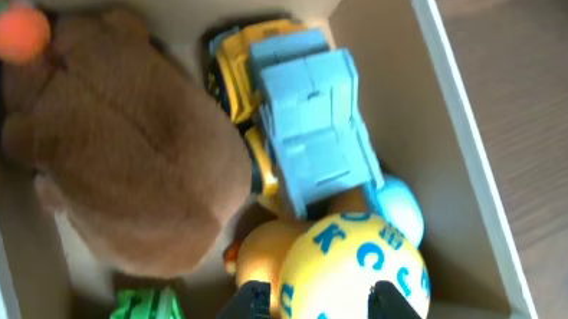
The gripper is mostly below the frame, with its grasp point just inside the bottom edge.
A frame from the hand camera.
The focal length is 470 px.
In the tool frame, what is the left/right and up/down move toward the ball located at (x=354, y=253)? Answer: Right: 1.7 cm, then down: 4.3 cm.
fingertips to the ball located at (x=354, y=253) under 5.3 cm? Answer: No.
